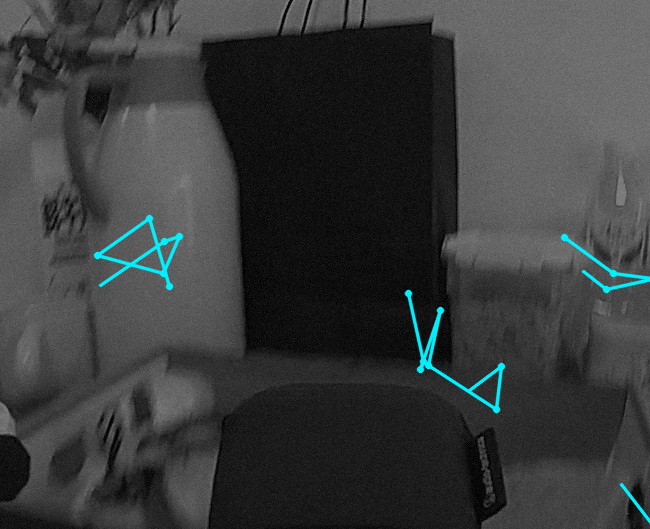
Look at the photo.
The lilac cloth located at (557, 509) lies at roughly 26.5 centimeters from the camera.
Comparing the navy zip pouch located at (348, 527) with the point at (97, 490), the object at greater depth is the point at (97, 490).
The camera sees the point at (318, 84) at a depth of 65.2 centimeters.
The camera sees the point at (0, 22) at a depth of 91.4 centimeters.
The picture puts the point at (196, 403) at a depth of 41.6 centimeters.
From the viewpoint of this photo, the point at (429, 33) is 58.7 centimeters away.
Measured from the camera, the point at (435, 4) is 70.1 centimeters away.
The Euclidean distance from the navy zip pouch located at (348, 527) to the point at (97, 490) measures 23.8 centimeters.
